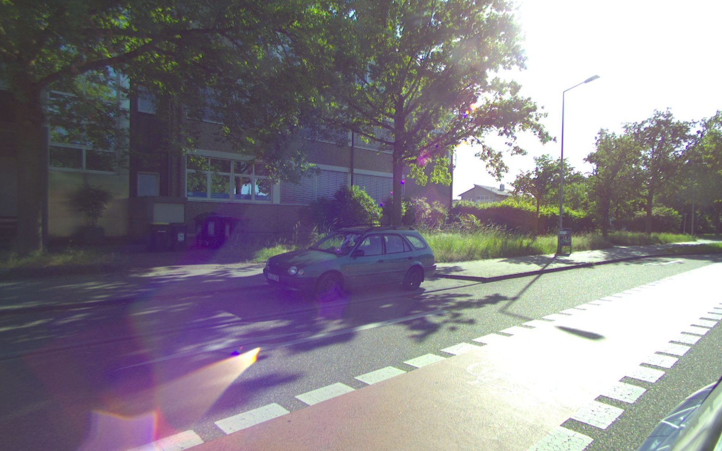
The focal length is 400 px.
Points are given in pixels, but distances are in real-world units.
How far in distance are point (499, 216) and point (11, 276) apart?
88.3 ft

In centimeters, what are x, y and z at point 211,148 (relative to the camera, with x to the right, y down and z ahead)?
(-735, -366, 1944)

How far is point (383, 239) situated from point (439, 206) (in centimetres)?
2321

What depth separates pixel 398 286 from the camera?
31.6 feet

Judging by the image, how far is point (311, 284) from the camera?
7.46m

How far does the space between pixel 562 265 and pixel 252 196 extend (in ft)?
49.1

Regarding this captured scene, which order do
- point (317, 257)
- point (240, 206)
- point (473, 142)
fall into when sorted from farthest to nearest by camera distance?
point (240, 206) > point (473, 142) > point (317, 257)

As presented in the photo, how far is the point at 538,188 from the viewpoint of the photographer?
23127 millimetres

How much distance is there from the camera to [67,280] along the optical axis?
319 inches

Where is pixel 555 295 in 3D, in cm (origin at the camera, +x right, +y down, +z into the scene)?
(423, 147, 871)

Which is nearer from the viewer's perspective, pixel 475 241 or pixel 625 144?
pixel 475 241

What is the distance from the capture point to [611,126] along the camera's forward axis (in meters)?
31.6

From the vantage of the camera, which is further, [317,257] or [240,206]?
[240,206]

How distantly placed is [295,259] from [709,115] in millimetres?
38998

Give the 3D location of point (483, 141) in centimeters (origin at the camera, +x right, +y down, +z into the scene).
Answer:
(570, -377, 1854)

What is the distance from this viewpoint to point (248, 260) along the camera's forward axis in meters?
12.2

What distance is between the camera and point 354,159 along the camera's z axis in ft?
83.3

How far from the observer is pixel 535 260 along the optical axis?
1566cm

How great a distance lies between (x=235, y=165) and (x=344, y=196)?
8677 mm

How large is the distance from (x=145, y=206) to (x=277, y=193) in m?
8.26

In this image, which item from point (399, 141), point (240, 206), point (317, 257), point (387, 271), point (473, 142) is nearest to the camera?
point (317, 257)

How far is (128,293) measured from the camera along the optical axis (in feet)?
24.2

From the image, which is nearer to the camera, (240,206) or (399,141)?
(399,141)
